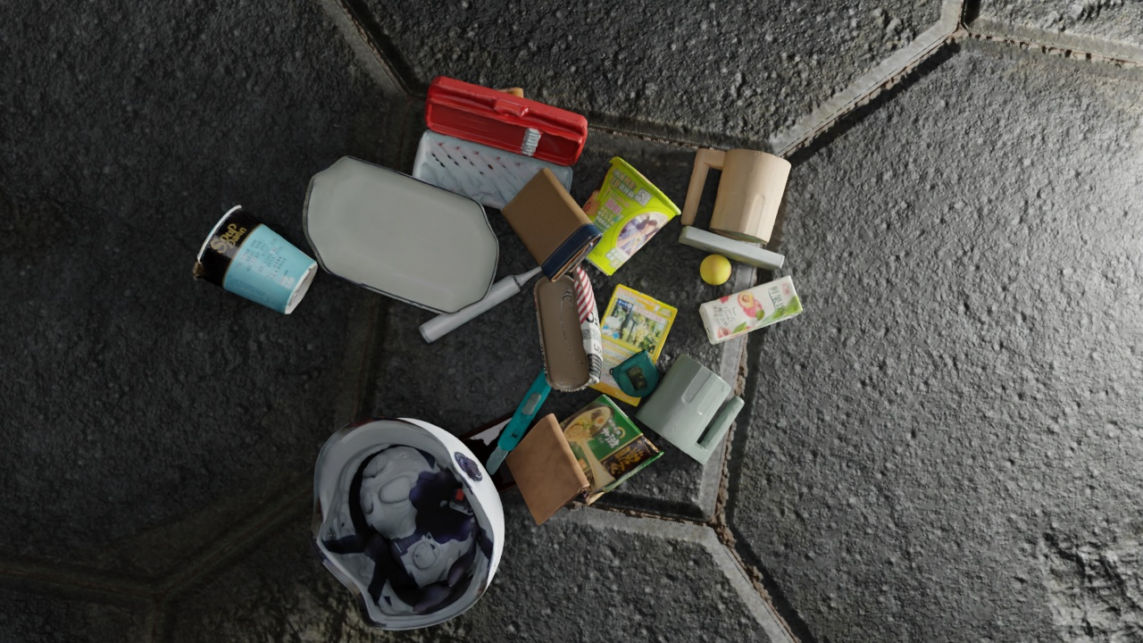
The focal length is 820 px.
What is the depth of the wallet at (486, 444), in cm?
108.0
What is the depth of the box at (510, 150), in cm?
103.2
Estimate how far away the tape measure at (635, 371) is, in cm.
104.7
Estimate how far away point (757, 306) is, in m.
1.05
